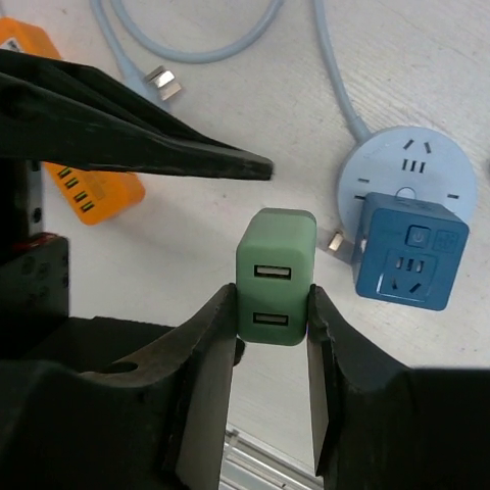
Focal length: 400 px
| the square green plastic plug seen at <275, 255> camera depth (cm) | 13.1 |
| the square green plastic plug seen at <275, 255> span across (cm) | 2.6 |
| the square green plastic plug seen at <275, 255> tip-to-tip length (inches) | 2.1 |
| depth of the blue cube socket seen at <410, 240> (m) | 0.241 |
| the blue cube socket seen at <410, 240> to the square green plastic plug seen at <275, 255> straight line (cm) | 13.4 |
